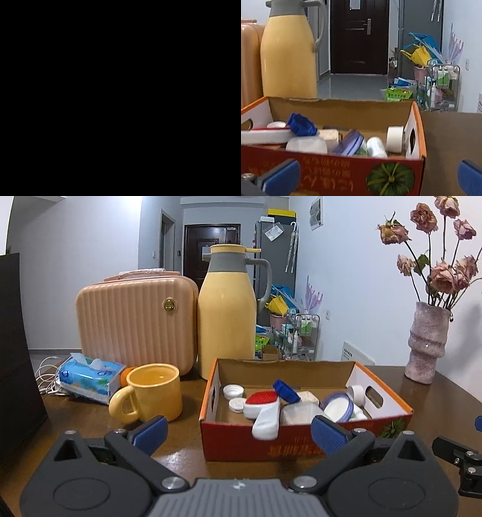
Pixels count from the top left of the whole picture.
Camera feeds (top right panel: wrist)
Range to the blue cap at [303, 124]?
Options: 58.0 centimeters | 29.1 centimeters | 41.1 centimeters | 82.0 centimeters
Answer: 41.1 centimeters
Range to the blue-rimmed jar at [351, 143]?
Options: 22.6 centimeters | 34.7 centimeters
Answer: 34.7 centimeters
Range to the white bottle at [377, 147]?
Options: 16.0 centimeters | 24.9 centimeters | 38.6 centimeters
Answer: 38.6 centimeters
